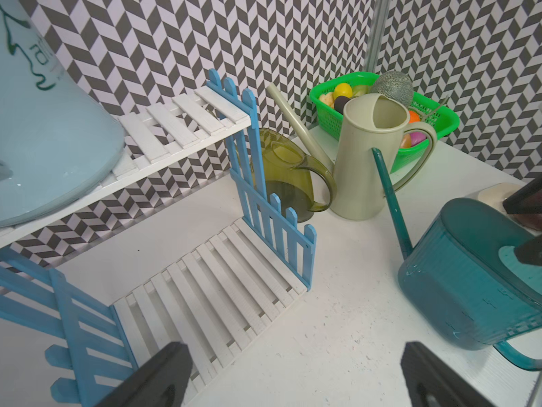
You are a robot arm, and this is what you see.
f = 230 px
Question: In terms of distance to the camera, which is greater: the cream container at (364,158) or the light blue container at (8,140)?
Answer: cream container

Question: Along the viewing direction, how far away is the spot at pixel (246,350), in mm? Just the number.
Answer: 362

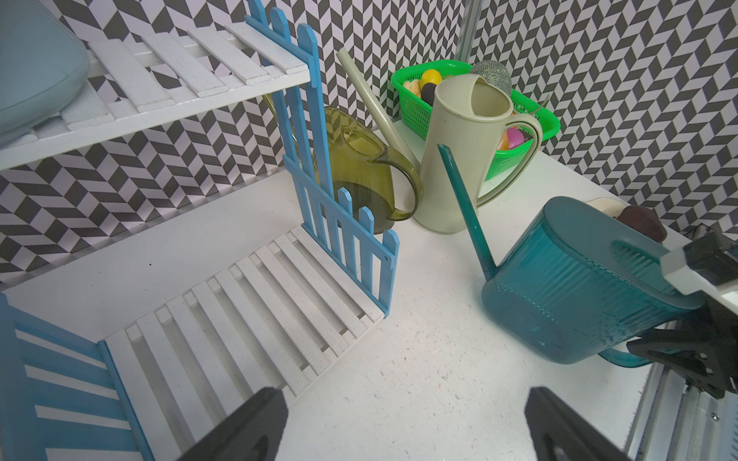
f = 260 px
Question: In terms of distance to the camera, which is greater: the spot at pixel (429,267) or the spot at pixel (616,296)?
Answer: spot at pixel (429,267)

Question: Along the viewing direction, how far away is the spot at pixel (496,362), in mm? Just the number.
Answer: 364

